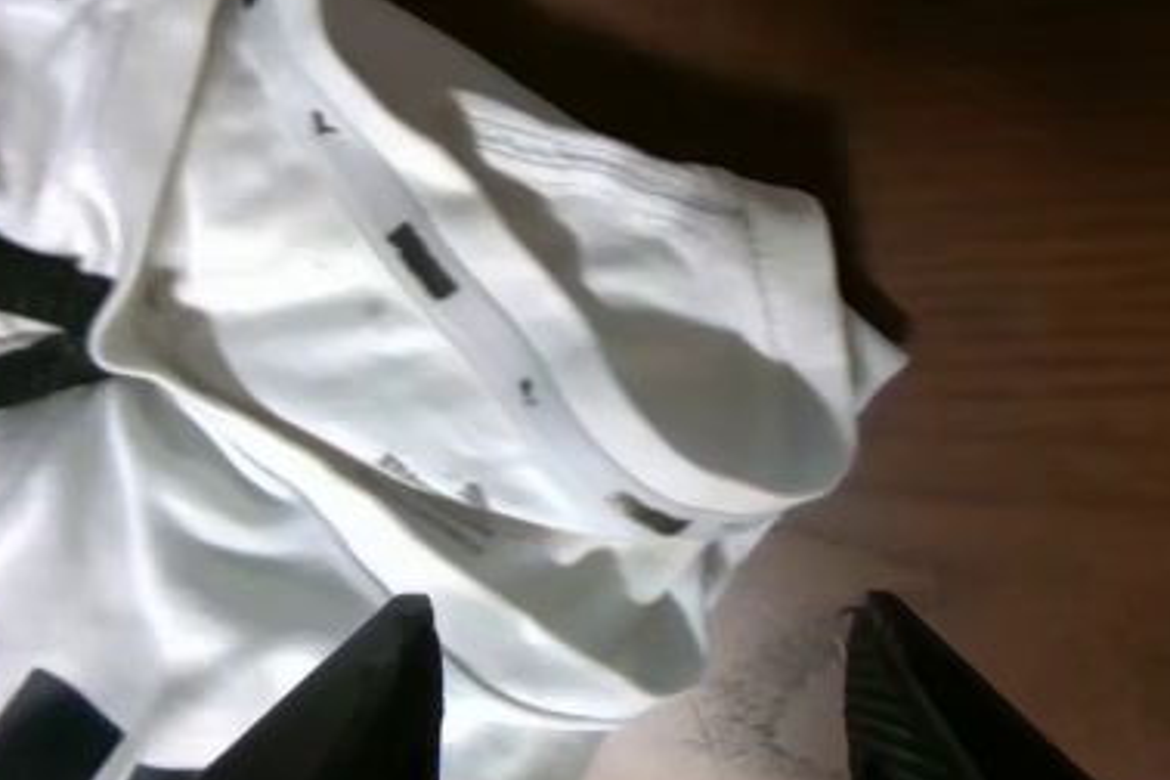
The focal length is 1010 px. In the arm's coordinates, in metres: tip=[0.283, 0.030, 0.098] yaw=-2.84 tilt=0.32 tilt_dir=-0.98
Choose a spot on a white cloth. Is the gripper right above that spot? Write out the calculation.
White cloth: at (481, 342)
Going straight down, the gripper lands at: (683, 467)
Error right in the image ≈ -0.035 m
Error up in the image ≈ 0.019 m
Image right, in the arm's axes = (cos(yaw), sin(yaw)) = (cos(-2.84), sin(-2.84)) = (-0.955, -0.297)
Image up, in the arm's axes = (-sin(yaw), cos(yaw)) = (0.297, -0.955)
Move = error right × image right + error up × image up = -0.035 × (-0.955, -0.297) + 0.019 × (0.297, -0.955) = (0.039, -0.008) m
Target = tip + move = (0.283, 0.030) + (0.039, -0.008) = (0.322, 0.022) m
Distance to move = √(0.039² + (-0.008)²) = 0.040 m
Lined up (within 0.02 m)? 0.040 ≥ 0.02, so no
